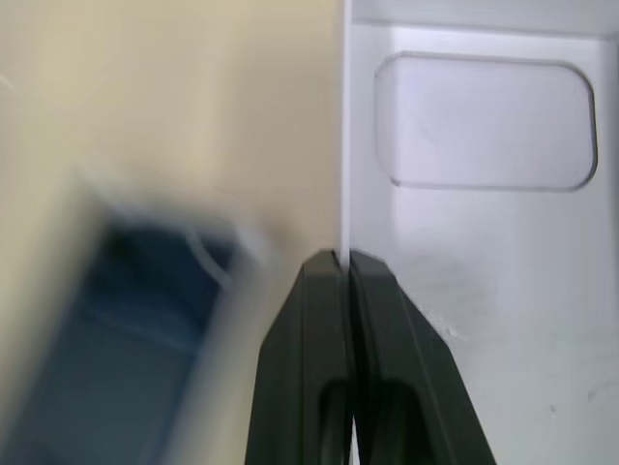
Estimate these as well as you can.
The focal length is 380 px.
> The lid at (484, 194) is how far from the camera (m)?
About 0.130 m from the camera.
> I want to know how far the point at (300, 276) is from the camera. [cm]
Approximately 7.9 cm.
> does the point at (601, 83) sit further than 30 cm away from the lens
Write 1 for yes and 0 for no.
0
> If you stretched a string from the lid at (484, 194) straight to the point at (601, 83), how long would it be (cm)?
About 6.5 cm.
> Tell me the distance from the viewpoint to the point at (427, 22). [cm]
It's roughly 14.0 cm from the lens.
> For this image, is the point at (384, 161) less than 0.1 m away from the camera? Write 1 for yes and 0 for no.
0
